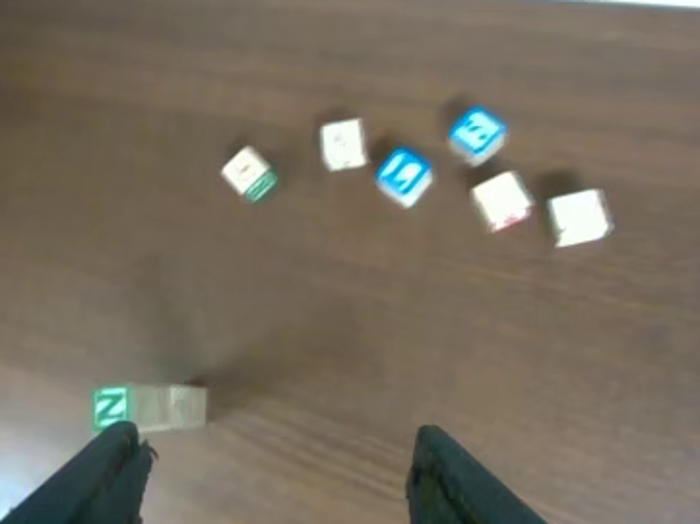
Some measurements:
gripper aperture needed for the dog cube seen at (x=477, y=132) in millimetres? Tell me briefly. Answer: Best guess: 37 millimetres.
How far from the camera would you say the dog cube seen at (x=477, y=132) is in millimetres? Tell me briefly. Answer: The dog cube seen at (x=477, y=132) sits about 482 millimetres away.
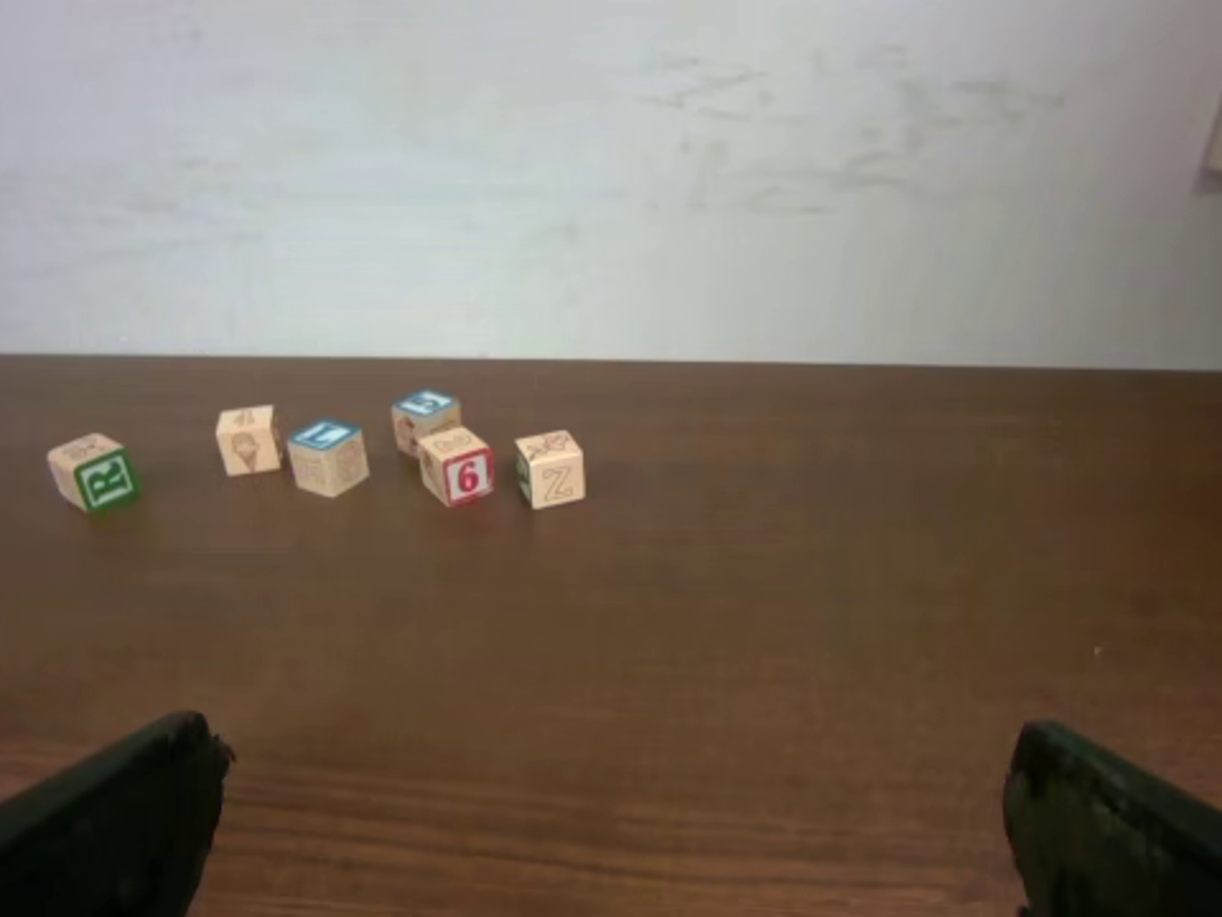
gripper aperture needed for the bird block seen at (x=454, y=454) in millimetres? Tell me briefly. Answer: Best guess: 40 millimetres.
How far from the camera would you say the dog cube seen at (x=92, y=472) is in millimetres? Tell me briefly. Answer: The dog cube seen at (x=92, y=472) sits about 449 millimetres away.
